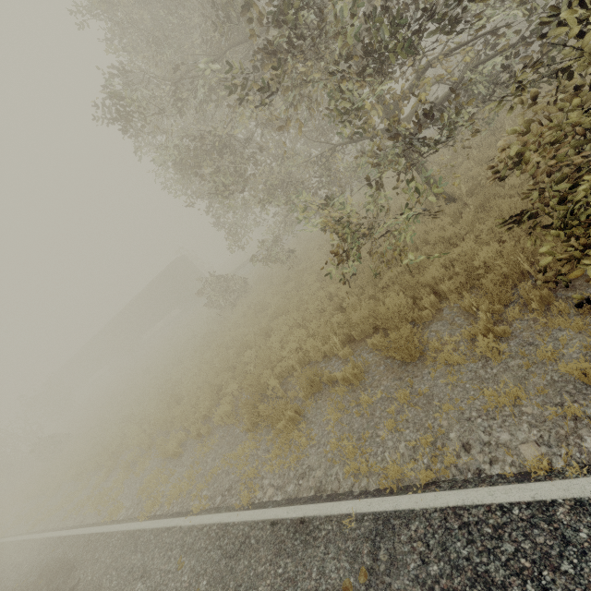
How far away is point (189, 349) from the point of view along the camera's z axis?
18359mm

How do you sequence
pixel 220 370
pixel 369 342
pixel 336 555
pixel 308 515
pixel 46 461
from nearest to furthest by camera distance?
pixel 336 555 < pixel 308 515 < pixel 369 342 < pixel 220 370 < pixel 46 461

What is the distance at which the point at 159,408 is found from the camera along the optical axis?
13891 millimetres

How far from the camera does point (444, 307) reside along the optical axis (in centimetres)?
603

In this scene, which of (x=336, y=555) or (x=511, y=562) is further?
(x=336, y=555)

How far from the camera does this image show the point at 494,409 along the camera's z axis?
381 centimetres

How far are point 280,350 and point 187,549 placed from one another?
5234 mm

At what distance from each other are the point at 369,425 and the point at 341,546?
175cm

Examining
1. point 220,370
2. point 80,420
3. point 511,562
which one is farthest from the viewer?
point 80,420

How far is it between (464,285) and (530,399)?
2766 mm

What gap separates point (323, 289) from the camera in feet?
35.7

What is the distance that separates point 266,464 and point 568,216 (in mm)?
6015

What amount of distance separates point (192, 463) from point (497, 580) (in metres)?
7.36

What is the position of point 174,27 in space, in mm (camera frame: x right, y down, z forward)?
(-3920, -8660, 9539)

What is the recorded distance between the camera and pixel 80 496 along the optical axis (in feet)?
39.4

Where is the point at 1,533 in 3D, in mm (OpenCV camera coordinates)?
(-15210, 12297, 15281)

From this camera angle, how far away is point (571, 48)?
3400 mm

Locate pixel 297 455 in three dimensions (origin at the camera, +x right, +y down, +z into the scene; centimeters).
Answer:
(4, 298, 550)

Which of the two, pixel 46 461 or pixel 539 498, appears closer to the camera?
pixel 539 498

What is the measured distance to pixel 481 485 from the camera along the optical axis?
3.18m

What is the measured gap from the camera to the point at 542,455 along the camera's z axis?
3.07m

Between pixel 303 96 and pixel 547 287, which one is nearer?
pixel 547 287
